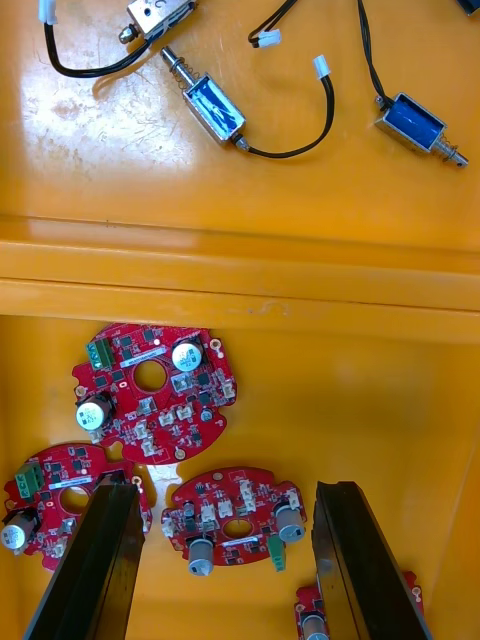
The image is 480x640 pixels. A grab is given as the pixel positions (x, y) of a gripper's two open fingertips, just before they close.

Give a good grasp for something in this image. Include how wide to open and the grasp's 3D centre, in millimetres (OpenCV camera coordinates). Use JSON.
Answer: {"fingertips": [[299, 100], [351, 81]], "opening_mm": 27, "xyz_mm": [48, -110, 195]}

